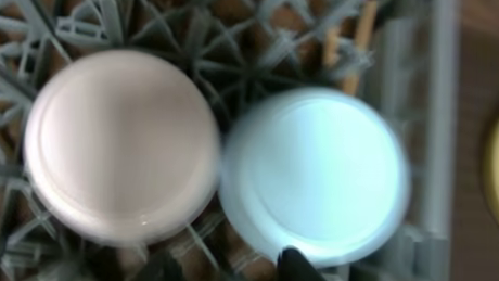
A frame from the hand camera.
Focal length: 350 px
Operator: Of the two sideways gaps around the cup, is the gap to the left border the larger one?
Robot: no
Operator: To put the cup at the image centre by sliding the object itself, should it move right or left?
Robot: right
